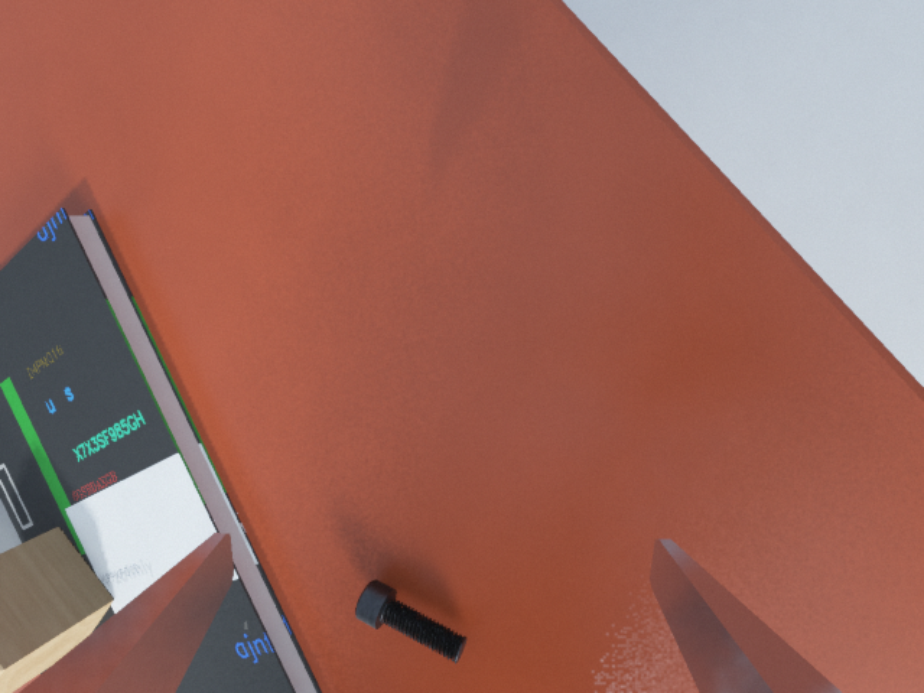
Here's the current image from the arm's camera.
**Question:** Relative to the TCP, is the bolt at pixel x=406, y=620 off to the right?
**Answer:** no

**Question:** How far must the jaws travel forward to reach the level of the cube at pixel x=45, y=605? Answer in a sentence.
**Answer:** The forward distance from the fingertips along the approach axis to the cube at pixel x=45, y=605 is 9 cm.

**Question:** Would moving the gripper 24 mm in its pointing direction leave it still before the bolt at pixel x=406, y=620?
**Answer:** yes

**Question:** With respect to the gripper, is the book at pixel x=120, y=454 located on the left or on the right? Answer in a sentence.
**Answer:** To reach the book at pixel x=120, y=454, the hand has to go left.

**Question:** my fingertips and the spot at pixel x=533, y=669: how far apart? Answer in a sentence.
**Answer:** From the fingertips, the distance to the spot at pixel x=533, y=669 comes to 9 cm.

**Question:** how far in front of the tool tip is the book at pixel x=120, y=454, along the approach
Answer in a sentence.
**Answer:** The along-axis distance from the fingertips to the book at pixel x=120, y=454 works out to 10 cm.

